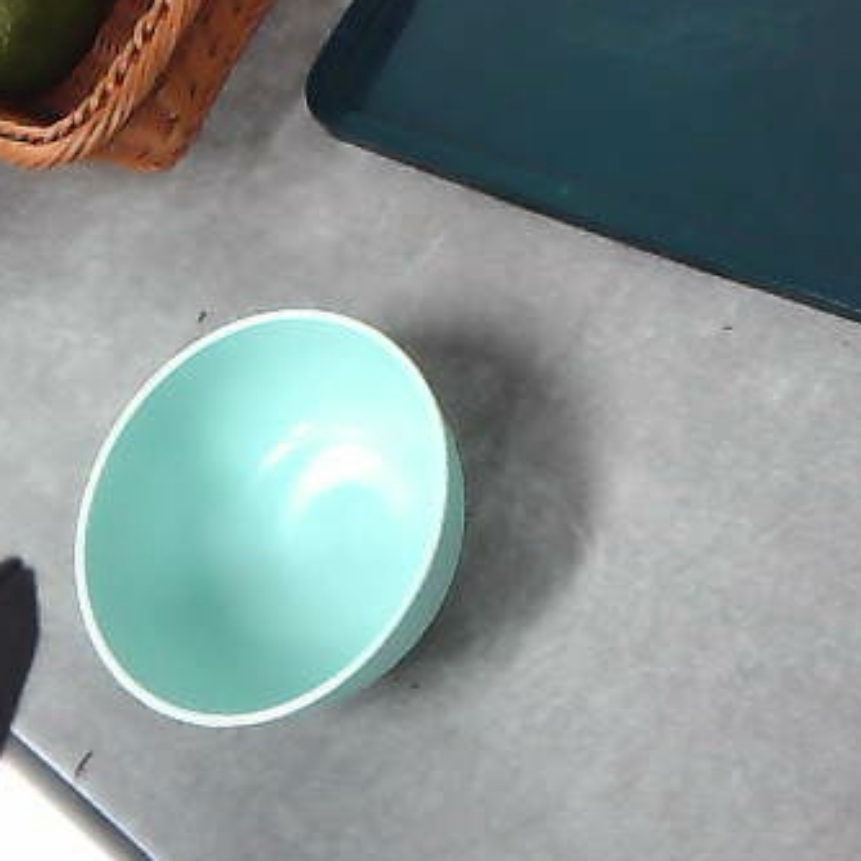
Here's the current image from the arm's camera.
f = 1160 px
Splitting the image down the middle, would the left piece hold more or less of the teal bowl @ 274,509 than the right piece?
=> More
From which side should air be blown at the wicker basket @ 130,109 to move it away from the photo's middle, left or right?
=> Right
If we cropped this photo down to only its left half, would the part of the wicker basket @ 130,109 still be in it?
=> Yes
